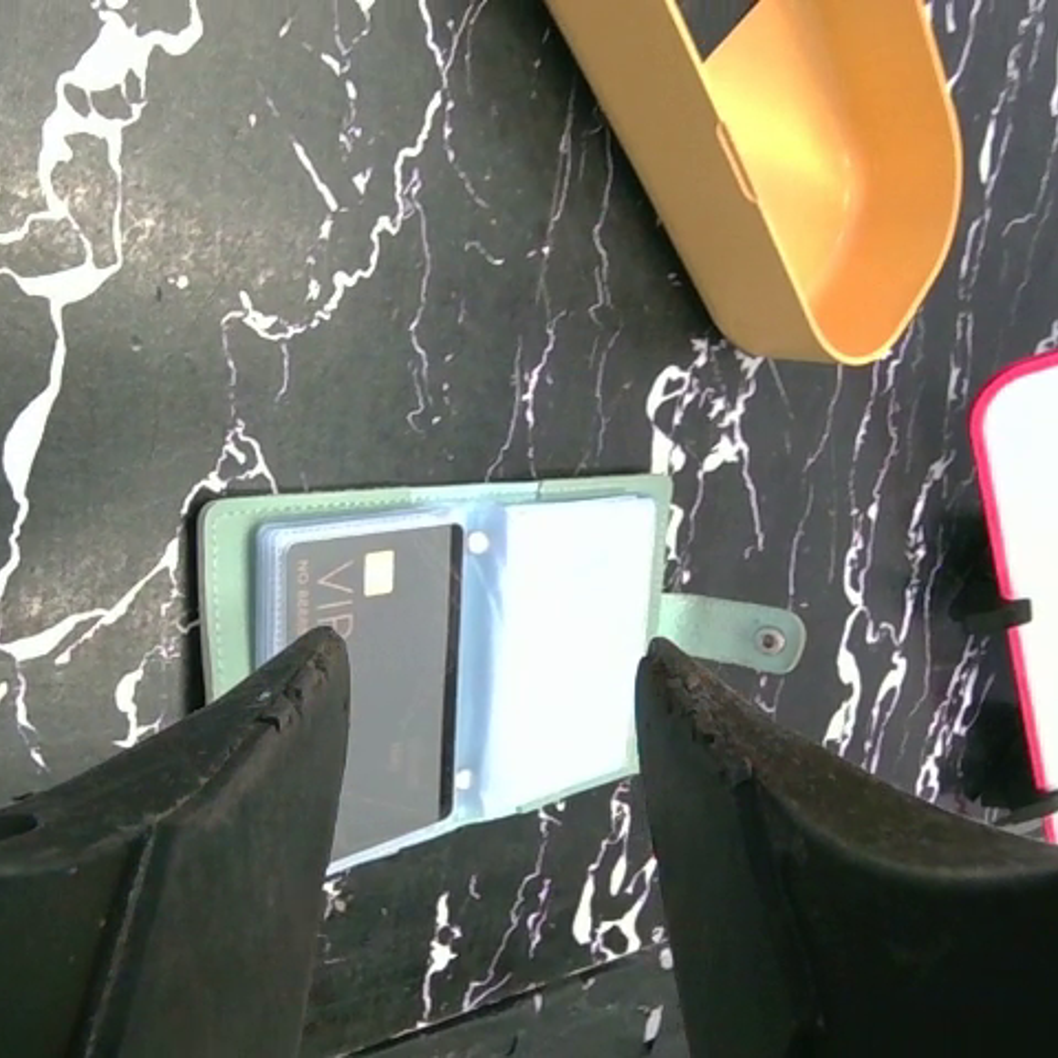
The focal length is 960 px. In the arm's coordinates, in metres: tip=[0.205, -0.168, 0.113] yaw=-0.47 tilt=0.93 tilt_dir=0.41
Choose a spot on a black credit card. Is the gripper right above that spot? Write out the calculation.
Black credit card: at (366, 585)
Where the gripper would land: (228, 550)
Error right in the picture ≈ 0.032 m
Error up in the picture ≈ -0.013 m
Picture right, in the arm's axes = (cos(yaw), sin(yaw)) = (cos(-0.47), sin(-0.47)) = (0.892, -0.453)
Picture up, in the arm's axes = (-sin(yaw), cos(yaw)) = (0.453, 0.892)
Move = error right × picture right + error up × picture up = 0.032 × (0.892, -0.453) + (-0.013) × (0.453, 0.892) = (0.023, -0.026) m
Target = tip + move = (0.205, -0.168) + (0.023, -0.026) = (0.228, -0.194) m
Length of the move = √(0.023² + (-0.026)²) = 0.035 m
Lined up (within 0.02 m)? 0.035 ≥ 0.02, so no
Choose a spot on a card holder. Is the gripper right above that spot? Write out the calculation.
Card holder: at (563, 605)
Where the gripper would land: (228, 550)
Error right in the picture ≈ 0.103 m
Error up in the picture ≈ -0.032 m
Picture right, in the arm's axes = (cos(yaw), sin(yaw)) = (cos(-0.47), sin(-0.47)) = (0.892, -0.453)
Picture up, in the arm's axes = (-sin(yaw), cos(yaw)) = (0.453, 0.892)
Move = error right × picture right + error up × picture up = 0.103 × (0.892, -0.453) + (-0.032) × (0.453, 0.892) = (0.077, -0.075) m
Target = tip + move = (0.205, -0.168) + (0.077, -0.075) = (0.282, -0.243) m
Length of the move = √(0.077² + (-0.075)²) = 0.107 m
Lined up (within 0.02 m)? 0.107 ≥ 0.02, so no
